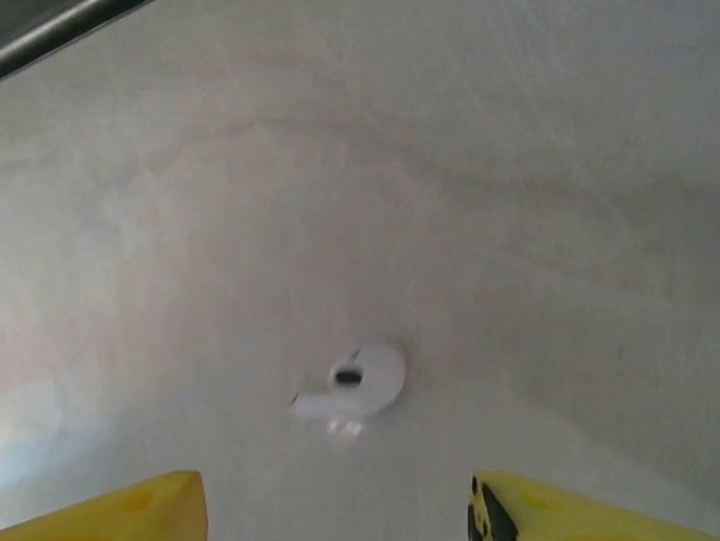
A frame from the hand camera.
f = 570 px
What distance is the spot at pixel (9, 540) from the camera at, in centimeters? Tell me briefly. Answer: I'd say 6.5 cm.
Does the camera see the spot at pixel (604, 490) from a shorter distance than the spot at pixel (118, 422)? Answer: yes
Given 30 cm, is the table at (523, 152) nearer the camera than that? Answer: yes
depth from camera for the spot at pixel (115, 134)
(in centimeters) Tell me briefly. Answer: Its depth is about 16.1 cm.
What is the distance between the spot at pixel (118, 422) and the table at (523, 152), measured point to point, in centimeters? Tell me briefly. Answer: Estimated: 14.0 cm.
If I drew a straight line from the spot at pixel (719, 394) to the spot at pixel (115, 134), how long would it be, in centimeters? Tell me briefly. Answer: Close to 15.7 cm.
